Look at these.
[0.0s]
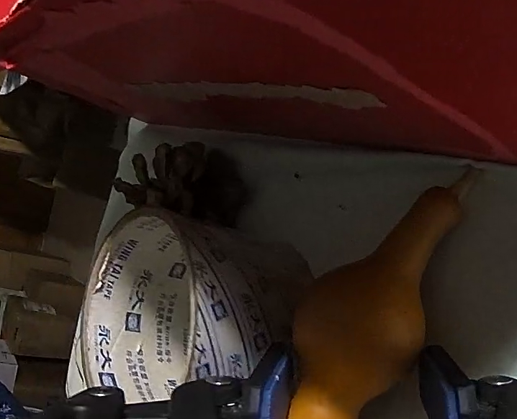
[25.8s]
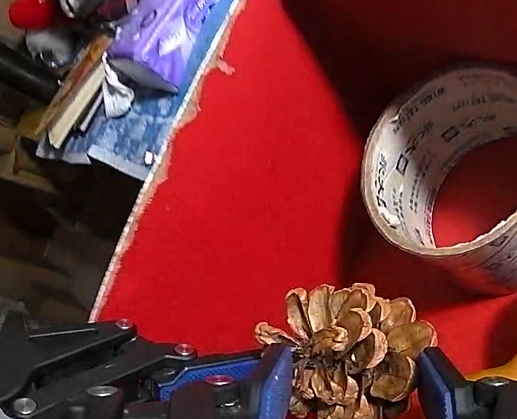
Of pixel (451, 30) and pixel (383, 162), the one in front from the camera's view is pixel (451, 30).
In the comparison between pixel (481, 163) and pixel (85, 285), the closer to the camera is pixel (481, 163).
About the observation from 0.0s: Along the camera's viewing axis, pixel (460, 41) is 2.8 inches out.
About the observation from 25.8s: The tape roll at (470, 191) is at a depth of 8.7 inches.
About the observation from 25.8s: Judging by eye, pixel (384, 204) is 7.8 inches from the camera.
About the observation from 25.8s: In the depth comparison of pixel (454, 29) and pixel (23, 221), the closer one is pixel (454, 29).
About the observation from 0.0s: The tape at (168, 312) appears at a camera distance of 7.9 inches.
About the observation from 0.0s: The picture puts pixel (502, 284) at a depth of 5.2 inches.
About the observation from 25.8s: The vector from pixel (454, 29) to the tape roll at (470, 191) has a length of 3.2 inches.
